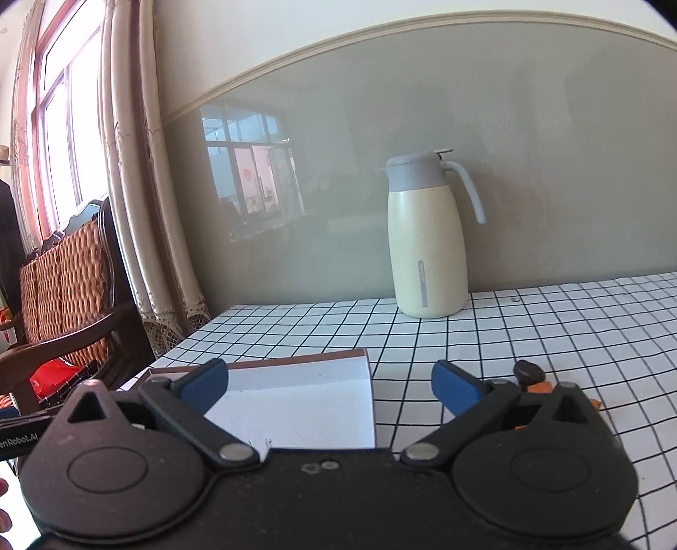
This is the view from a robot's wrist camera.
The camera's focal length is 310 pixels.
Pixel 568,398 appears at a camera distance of 7 cm.
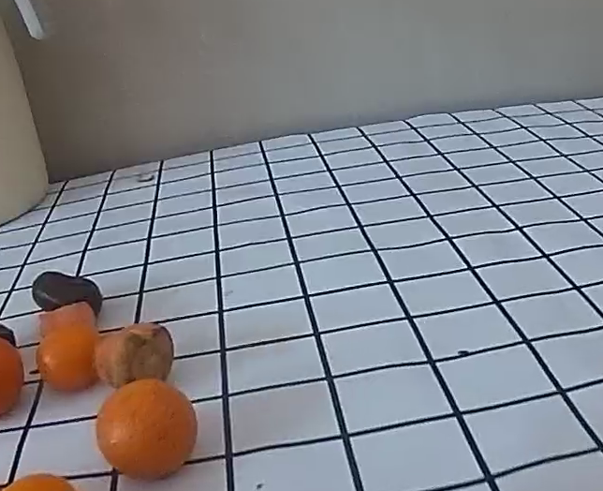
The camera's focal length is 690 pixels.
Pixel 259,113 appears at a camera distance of 67 cm.
